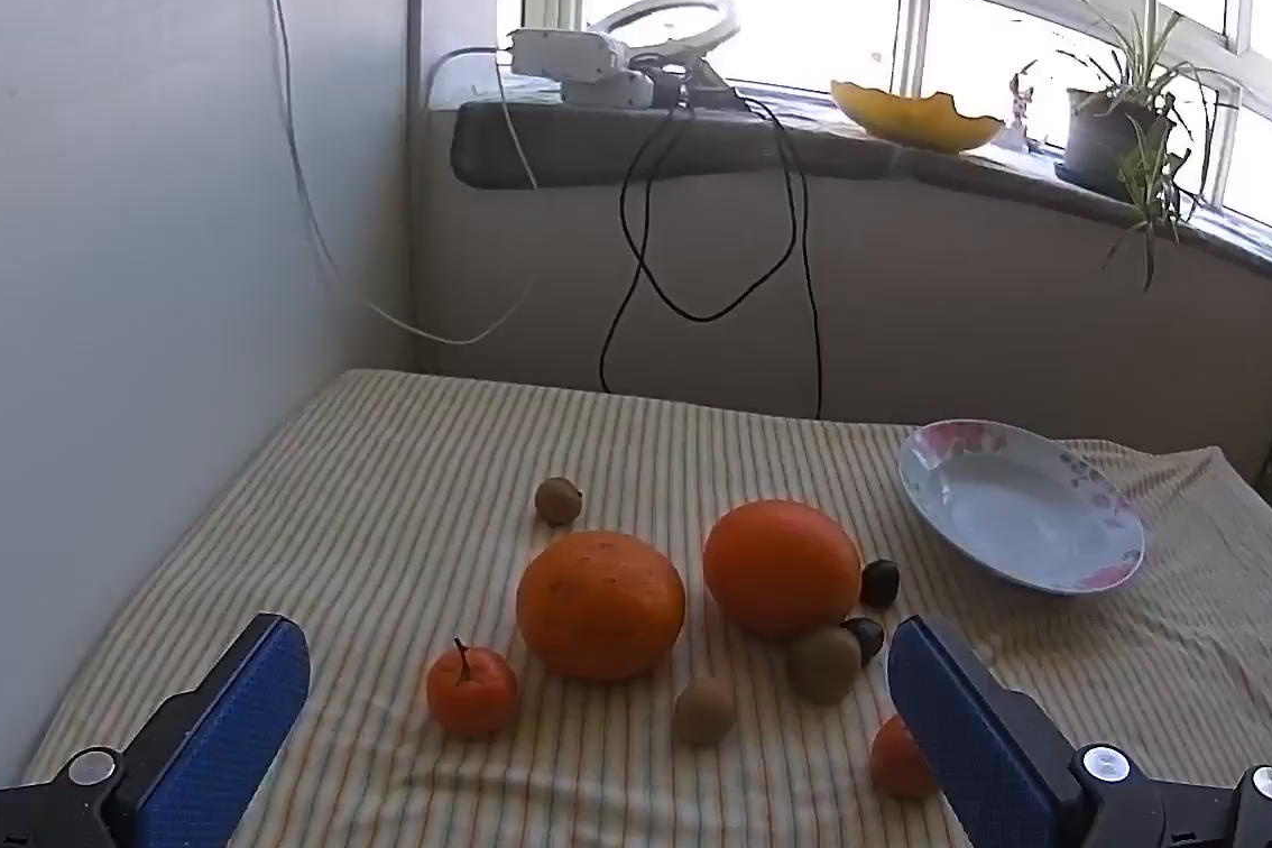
**To widen the gap between the big orange @ <598, 606> and the small brown fruit @ <828, 656> by moving only the big orange @ <598, 606>, should it be shoved left or right in the image?**
left

**To fill a windowsill from end to end, which would you need a smaller number of, the big orange @ <598, 606> or the small brown fruit @ <828, 656>?**
the big orange

**Assuming grippers parked at each side edge of the image and the closer one picks things up, will the right gripper pick up the small brown fruit @ <828, 656>?**
yes

**If a slot were cut just big enough for the small brown fruit @ <828, 656> to pass through lying flat, could the big orange @ <598, 606> also pass through it?**
no

